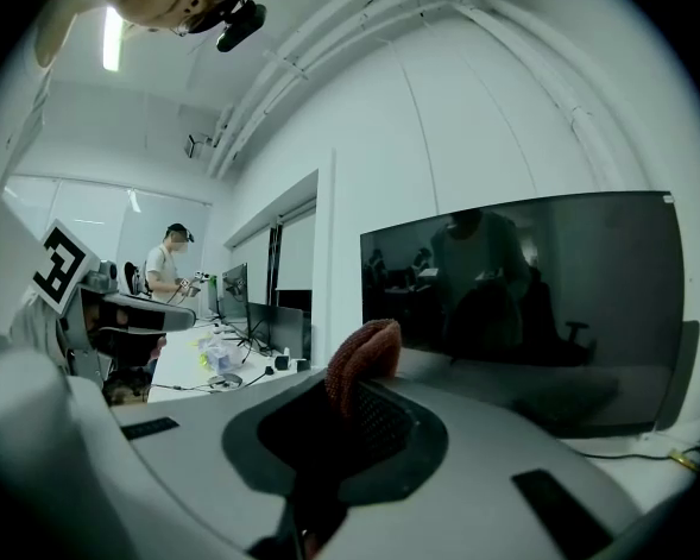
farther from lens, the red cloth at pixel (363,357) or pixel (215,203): Pixel (215,203).
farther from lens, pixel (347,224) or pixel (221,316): Pixel (221,316).
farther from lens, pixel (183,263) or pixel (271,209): Pixel (183,263).
